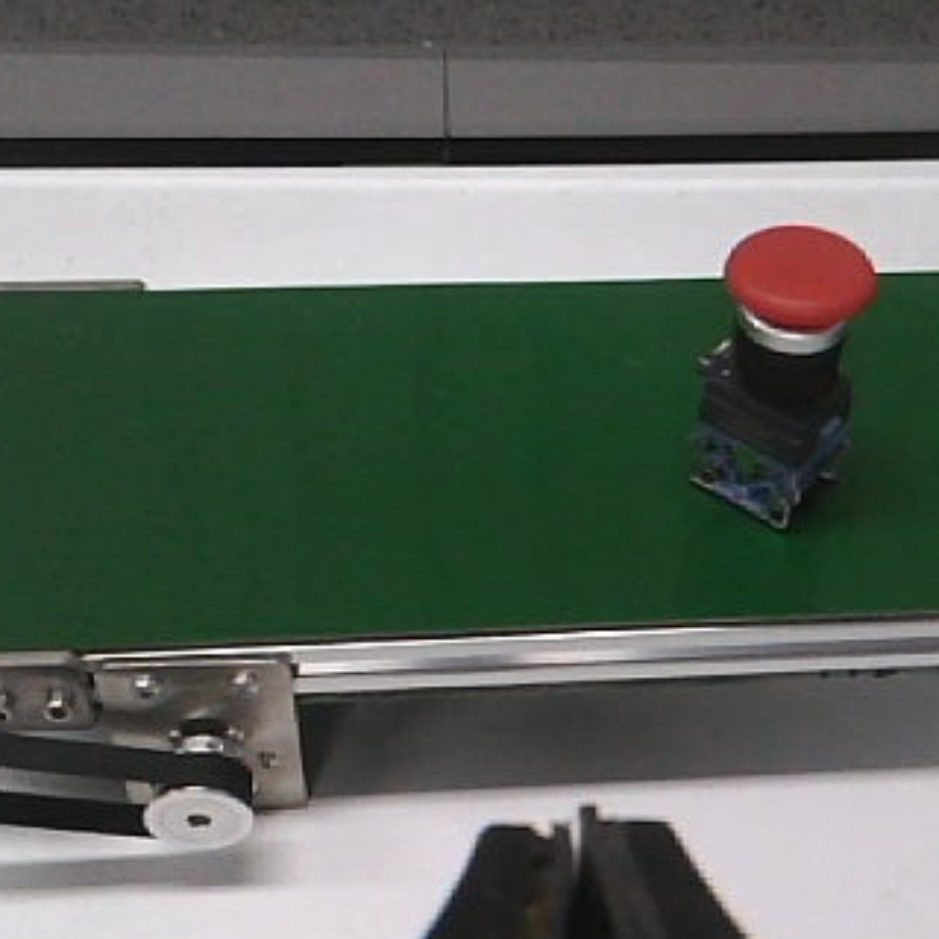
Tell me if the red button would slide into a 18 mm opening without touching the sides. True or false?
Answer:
false
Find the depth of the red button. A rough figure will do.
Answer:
356 mm
